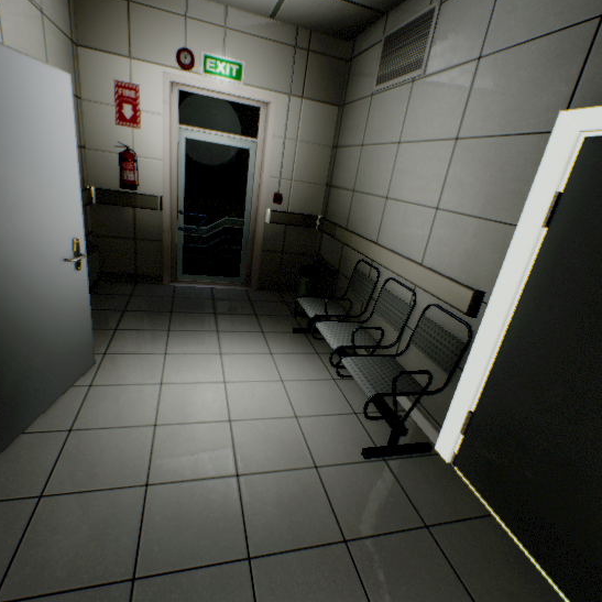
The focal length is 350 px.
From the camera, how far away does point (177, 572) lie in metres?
1.51

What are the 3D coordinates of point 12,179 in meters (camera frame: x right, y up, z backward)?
(-1.47, 0.61, -1.84)

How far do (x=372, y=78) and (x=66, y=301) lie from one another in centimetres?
368

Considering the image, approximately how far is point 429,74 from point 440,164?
2.68ft

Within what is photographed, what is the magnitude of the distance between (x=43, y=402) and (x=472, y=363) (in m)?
2.80

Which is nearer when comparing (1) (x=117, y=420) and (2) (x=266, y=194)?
(1) (x=117, y=420)

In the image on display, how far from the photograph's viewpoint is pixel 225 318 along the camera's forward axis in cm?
420

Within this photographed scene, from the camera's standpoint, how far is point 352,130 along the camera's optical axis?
4336 millimetres

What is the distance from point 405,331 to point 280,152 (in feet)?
10.1

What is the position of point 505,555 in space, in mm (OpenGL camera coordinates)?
(1101, -1370, -1812)

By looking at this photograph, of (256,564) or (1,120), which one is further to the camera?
(1,120)

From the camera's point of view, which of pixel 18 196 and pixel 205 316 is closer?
pixel 18 196

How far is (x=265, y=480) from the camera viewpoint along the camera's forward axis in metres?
2.05

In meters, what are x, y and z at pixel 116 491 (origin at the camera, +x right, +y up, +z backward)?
(-0.99, -1.03, -1.85)

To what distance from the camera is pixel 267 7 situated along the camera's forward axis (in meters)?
3.96

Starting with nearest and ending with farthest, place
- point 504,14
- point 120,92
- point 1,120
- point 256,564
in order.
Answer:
point 256,564, point 1,120, point 504,14, point 120,92

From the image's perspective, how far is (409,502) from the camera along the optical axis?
6.72 ft

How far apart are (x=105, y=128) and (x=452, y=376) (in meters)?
4.54

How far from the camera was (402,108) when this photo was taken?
131 inches

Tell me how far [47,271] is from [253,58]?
360 centimetres

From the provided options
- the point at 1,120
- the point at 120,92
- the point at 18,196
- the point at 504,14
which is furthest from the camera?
the point at 120,92

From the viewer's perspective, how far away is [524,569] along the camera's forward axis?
1750 mm

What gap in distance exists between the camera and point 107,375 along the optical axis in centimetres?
280
